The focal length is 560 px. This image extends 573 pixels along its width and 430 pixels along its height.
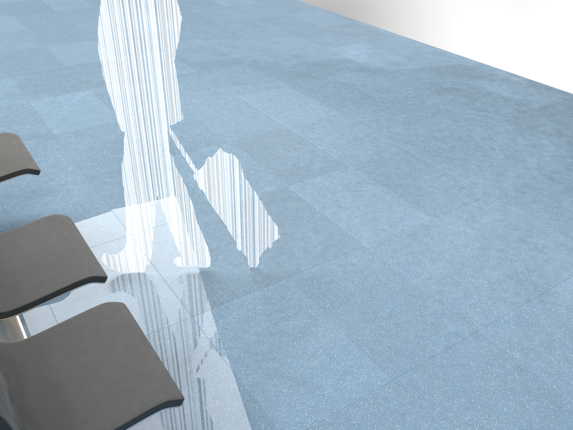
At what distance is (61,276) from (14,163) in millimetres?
983

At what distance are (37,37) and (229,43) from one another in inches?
80.1

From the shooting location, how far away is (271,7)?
743 cm

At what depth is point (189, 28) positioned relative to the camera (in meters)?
6.48

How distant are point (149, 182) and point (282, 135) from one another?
1.76 meters

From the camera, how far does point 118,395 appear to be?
158 centimetres

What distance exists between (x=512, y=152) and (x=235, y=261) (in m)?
2.22

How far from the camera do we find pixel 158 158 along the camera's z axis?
238 cm

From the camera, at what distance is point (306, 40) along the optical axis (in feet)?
20.2

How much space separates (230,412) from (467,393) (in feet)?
2.92

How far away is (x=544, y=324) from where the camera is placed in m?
2.43

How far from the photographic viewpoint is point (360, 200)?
3.29m

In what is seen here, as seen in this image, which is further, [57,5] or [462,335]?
[57,5]

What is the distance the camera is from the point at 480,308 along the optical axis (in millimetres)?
2507

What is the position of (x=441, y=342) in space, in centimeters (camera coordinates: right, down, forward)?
(65, 53, 232)

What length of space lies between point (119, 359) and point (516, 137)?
11.2ft

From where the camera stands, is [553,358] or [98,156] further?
[98,156]

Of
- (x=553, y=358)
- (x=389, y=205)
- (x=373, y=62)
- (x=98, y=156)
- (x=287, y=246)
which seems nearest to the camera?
(x=553, y=358)

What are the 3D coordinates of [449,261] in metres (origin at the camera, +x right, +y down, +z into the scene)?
(0.82, 0.23, 2.80)

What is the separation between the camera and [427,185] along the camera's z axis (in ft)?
11.3

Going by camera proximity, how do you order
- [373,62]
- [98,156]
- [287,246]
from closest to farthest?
[287,246]
[98,156]
[373,62]

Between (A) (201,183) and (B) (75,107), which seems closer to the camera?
(A) (201,183)

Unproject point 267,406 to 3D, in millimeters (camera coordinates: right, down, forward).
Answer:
(-69, 697, 2041)
